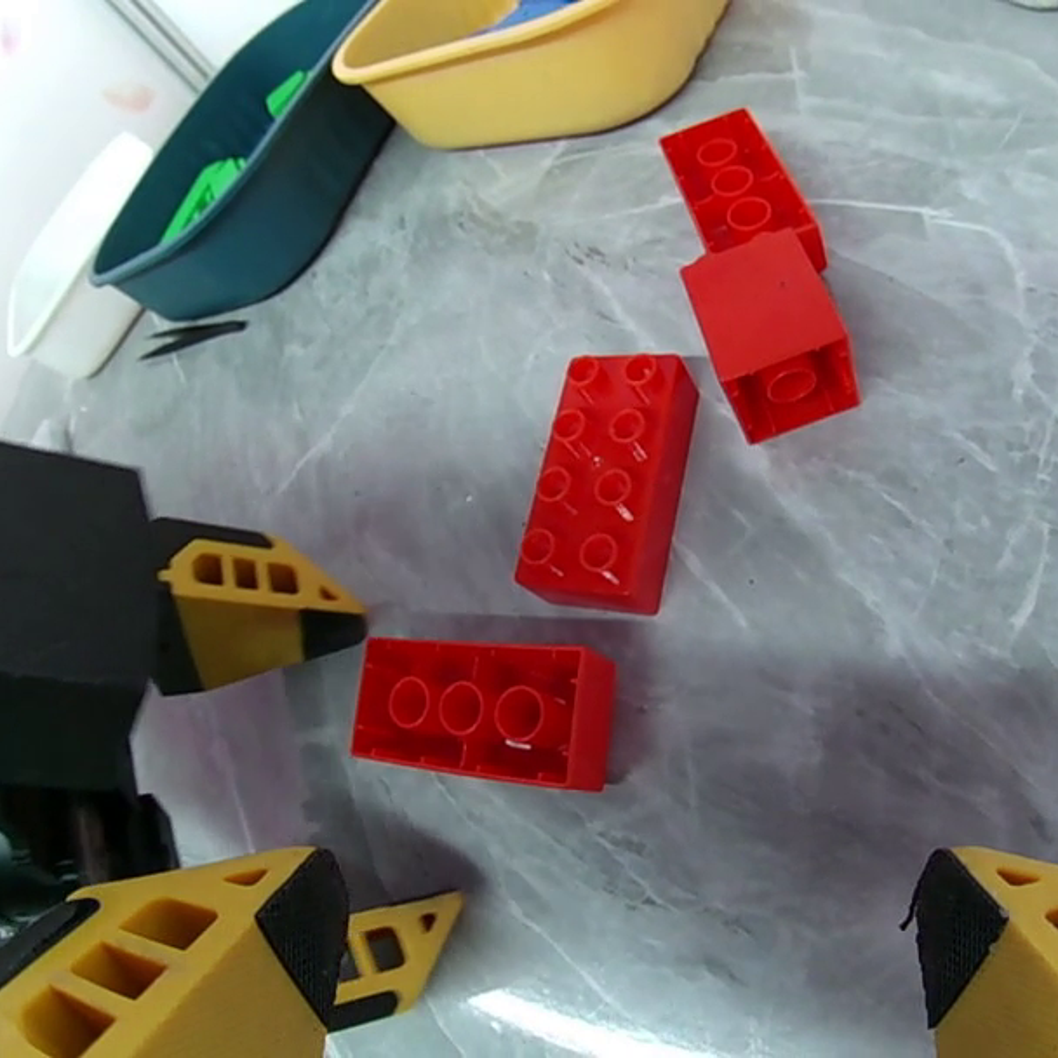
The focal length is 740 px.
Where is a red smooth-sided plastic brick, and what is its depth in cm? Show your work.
Location: (515, 714)
Edges: (477, 777), (491, 645)
Size in pixels = sqrt((491 - 477)^2 + (777 - 645)^2) = 133 px
Real size ≈ 3.1 cm
Distance from the camera = focal length * real size / size in pixels = 740 * 3.1 / 133 = 17.2 cm
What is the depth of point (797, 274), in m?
0.16
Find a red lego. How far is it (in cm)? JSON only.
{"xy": [738, 188], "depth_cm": 20.1}
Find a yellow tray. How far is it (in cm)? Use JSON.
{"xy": [589, 68], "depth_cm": 21.9}
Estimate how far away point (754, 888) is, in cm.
15.0
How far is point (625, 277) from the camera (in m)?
0.23
